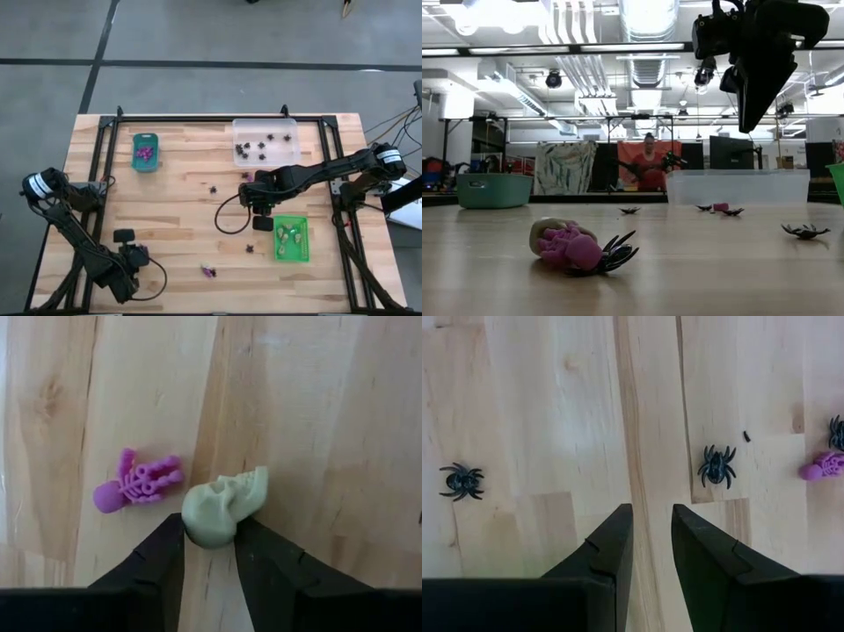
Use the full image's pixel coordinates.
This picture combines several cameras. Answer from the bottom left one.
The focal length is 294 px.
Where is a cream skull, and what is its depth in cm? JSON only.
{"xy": [224, 503], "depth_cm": 9.0}
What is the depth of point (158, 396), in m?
0.110
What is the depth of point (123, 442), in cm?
11.5
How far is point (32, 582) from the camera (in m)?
0.134
